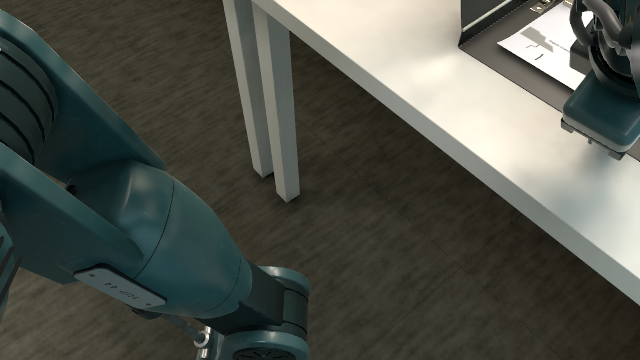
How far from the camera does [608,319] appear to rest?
109.7cm

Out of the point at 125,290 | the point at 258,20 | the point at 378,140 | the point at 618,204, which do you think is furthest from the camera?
the point at 378,140

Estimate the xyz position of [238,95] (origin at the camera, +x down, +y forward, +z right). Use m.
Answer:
(-0.255, 1.513, -0.245)

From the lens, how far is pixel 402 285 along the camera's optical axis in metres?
1.147

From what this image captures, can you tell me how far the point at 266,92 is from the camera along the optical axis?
0.989 metres

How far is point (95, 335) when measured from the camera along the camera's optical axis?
1.082m

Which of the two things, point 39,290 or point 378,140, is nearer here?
point 39,290

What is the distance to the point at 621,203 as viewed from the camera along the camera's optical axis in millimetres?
392

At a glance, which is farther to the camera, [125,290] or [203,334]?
[203,334]

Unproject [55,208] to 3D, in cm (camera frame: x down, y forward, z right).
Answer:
(1.9, 32.7, -17.2)

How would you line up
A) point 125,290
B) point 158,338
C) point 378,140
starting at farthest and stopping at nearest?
1. point 378,140
2. point 158,338
3. point 125,290

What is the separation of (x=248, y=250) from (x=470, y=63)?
2.722 feet

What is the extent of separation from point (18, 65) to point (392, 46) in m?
0.328

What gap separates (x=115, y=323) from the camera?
1.098 metres

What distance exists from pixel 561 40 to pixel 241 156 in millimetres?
983

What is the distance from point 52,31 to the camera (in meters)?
1.697

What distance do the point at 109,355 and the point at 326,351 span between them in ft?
1.499

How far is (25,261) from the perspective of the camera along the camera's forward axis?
389 millimetres

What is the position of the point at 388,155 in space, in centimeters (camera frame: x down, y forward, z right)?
(-6.7, 137.2, 18.7)

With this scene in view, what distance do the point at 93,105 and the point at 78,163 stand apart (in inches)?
3.01

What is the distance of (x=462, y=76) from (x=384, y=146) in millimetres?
914

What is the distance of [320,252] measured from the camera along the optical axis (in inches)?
47.16

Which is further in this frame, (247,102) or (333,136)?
(333,136)
